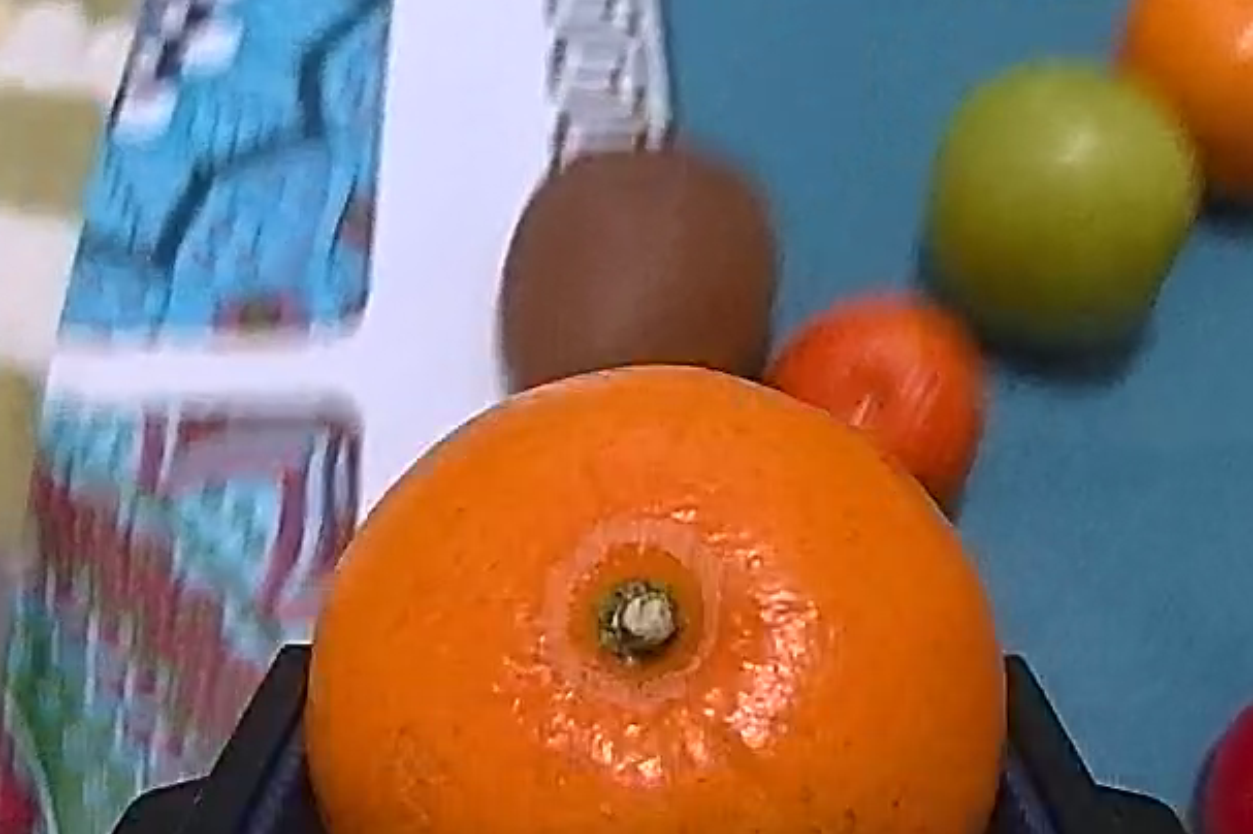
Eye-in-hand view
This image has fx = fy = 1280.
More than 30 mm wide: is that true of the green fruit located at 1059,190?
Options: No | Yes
Yes
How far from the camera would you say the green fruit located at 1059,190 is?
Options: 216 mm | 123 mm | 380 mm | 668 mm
216 mm
